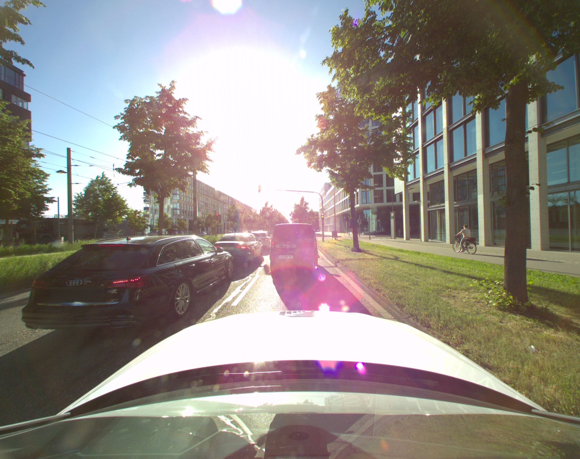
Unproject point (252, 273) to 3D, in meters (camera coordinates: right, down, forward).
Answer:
(-1.43, 1.56, 7.53)

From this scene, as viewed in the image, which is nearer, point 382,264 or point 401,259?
point 382,264

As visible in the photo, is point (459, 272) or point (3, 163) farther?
point (3, 163)

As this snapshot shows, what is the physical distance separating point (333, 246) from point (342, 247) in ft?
3.23

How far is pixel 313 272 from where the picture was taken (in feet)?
25.4

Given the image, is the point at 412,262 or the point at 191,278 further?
the point at 412,262

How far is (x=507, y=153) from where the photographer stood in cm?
379

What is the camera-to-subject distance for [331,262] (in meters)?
10.3

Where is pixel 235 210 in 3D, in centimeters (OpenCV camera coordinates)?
(-1904, -564, 7035)

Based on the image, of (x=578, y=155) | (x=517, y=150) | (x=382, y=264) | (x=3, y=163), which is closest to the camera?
(x=517, y=150)

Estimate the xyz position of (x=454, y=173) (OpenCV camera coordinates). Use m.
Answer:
(15.09, -5.07, 20.43)

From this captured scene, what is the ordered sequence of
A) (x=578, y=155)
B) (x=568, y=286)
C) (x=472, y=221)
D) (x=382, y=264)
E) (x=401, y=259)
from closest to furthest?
(x=568, y=286) < (x=382, y=264) < (x=401, y=259) < (x=578, y=155) < (x=472, y=221)

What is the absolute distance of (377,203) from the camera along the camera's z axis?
158 ft

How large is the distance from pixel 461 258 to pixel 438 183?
61.5ft

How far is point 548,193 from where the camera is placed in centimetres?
1415

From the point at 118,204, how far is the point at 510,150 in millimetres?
30468

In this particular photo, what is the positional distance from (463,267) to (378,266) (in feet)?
9.88

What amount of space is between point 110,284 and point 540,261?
14537 millimetres

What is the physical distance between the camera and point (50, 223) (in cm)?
2983

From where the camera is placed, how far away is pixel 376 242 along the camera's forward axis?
83.7ft

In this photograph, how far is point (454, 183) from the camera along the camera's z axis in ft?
66.8

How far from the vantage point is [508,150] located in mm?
3764

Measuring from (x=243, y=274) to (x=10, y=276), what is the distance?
241 inches
